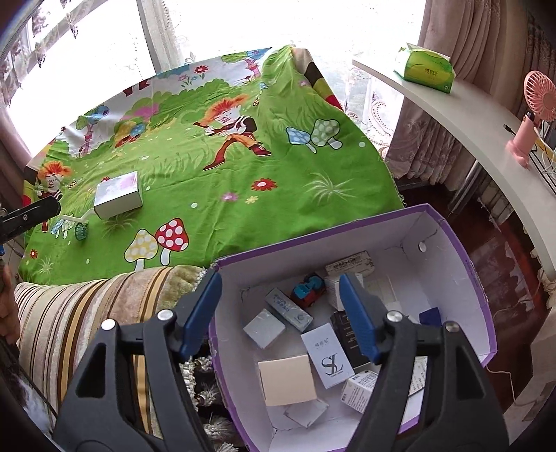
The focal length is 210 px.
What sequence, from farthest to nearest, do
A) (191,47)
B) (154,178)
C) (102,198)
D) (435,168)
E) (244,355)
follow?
1. (435,168)
2. (191,47)
3. (154,178)
4. (102,198)
5. (244,355)

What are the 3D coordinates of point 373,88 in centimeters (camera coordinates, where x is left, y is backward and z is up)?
(-38.0, -70.6, 52.3)

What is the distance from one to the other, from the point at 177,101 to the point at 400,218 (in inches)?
24.48

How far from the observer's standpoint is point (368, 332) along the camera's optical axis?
0.069m

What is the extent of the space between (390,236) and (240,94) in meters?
0.469

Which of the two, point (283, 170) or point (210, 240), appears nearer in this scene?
point (210, 240)

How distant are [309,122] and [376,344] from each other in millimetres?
360

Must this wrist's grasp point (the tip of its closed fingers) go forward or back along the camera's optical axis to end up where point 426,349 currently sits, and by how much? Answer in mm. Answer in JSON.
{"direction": "back", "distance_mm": 72}

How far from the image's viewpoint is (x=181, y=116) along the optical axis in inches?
18.95

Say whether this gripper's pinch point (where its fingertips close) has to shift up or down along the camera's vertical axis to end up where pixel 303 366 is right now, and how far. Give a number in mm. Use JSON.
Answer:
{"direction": "down", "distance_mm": 108}

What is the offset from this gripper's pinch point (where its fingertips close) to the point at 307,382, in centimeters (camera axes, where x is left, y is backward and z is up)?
(-2.4, -2.9, -12.3)

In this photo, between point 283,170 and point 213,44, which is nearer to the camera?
point 283,170

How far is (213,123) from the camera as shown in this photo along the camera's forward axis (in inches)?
17.57

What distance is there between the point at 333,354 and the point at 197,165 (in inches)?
14.26

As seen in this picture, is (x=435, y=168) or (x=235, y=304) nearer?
(x=235, y=304)

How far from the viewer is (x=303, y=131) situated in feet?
1.148

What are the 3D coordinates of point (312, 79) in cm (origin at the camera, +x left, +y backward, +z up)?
(-5.8, -33.7, 25.4)

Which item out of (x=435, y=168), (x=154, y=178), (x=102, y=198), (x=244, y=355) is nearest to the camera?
(x=244, y=355)

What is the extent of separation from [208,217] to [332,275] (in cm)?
19.2

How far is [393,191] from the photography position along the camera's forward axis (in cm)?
27.6

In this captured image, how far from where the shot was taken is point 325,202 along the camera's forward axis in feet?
0.872

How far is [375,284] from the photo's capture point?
0.972 feet

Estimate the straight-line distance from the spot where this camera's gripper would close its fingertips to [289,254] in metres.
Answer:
0.128

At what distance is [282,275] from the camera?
0.996 feet

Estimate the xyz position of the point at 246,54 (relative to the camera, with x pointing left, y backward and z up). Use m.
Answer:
(0.110, -0.523, 0.506)

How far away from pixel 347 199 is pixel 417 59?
0.378 metres

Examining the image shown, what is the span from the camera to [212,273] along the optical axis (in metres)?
0.108
